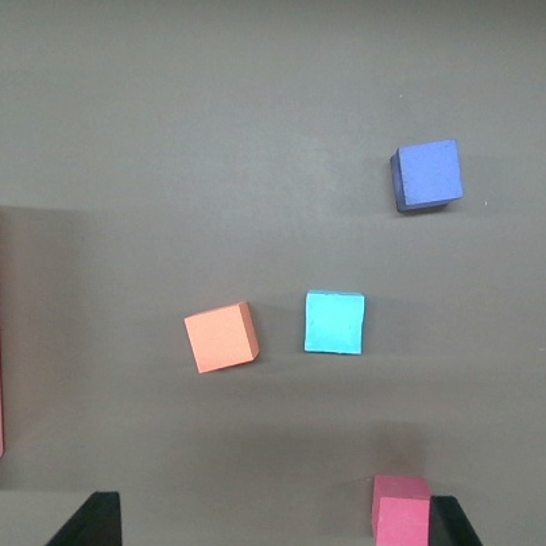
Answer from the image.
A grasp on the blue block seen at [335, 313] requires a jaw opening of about 5.7 cm.
